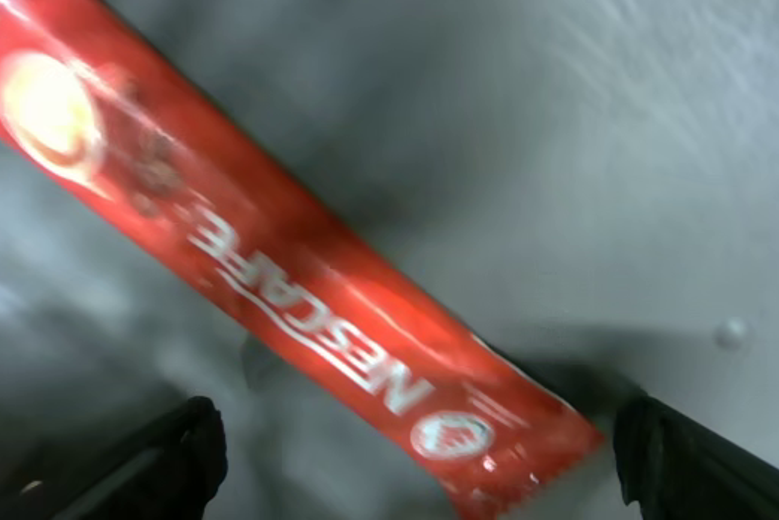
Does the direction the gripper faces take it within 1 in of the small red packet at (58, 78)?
No.
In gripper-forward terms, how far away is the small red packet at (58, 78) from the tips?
~0.008 m.
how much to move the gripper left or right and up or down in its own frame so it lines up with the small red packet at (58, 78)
0.056 m left and 0.064 m up.
